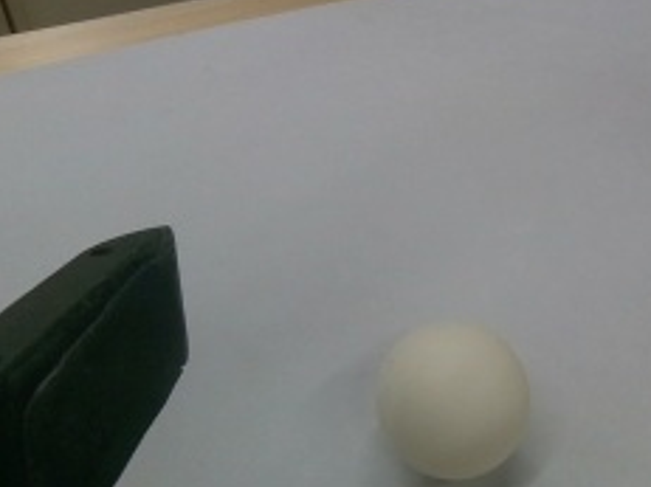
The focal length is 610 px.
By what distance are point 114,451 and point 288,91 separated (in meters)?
0.27

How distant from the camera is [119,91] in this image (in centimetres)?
32.1

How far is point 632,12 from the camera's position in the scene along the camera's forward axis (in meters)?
0.42

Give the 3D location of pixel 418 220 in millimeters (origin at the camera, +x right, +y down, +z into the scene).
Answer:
(38, -9, 245)

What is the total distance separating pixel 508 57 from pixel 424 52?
0.05 metres

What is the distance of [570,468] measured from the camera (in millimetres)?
166

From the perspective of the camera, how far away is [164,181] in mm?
266

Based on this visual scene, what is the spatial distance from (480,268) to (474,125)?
0.10 m

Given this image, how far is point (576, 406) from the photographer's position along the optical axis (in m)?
0.18

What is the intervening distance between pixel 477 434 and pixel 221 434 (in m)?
0.07

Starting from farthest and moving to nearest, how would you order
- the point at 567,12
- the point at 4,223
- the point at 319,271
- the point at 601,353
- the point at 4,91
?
the point at 567,12
the point at 4,91
the point at 4,223
the point at 319,271
the point at 601,353

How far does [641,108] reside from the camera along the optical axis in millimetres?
315

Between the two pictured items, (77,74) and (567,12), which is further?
(567,12)

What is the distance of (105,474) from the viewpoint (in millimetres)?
76

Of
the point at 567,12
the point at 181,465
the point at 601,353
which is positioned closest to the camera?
the point at 181,465

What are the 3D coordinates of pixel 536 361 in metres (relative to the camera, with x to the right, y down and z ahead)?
(0.068, 0.038, 0.193)

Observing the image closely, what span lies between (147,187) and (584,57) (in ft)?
0.89

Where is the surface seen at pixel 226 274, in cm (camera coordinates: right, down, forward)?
(-3.4, 1.1, 22.5)

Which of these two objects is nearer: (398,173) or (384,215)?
(384,215)

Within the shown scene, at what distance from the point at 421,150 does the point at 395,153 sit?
1.2 centimetres

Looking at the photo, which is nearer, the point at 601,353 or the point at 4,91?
the point at 601,353

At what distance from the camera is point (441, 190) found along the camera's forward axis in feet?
0.86

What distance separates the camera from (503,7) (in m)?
0.42
